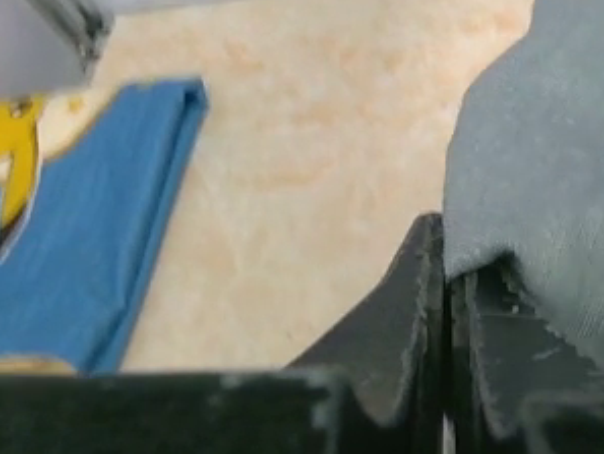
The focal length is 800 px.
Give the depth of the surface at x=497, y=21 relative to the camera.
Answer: ~21.8in
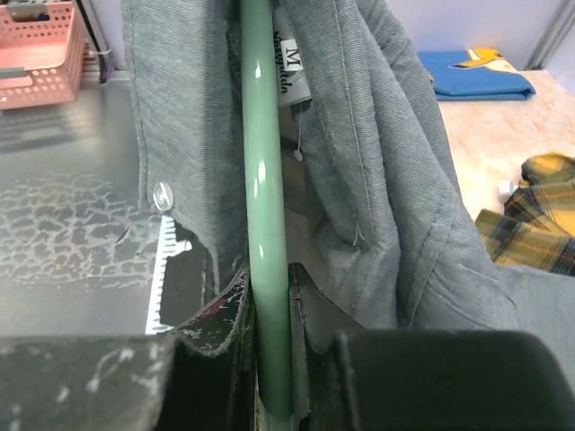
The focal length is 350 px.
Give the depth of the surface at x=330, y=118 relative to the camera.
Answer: ~5.3in
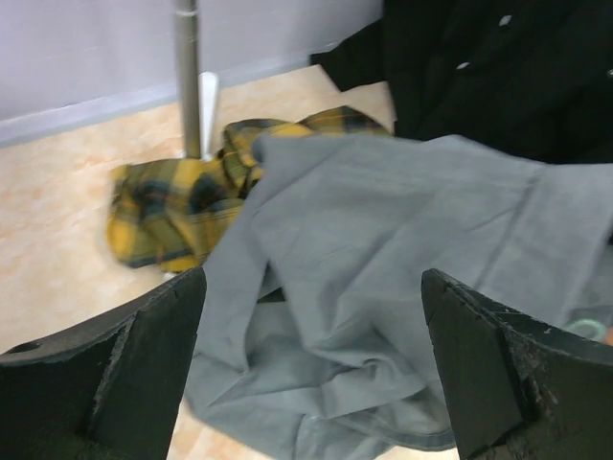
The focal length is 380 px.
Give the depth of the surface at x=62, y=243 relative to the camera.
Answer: ~18.9in
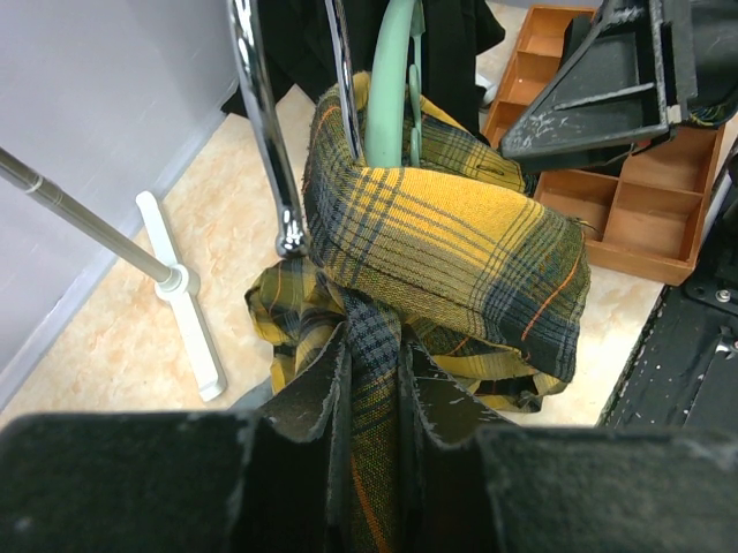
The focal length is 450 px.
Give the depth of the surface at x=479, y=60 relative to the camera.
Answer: ~26.8in
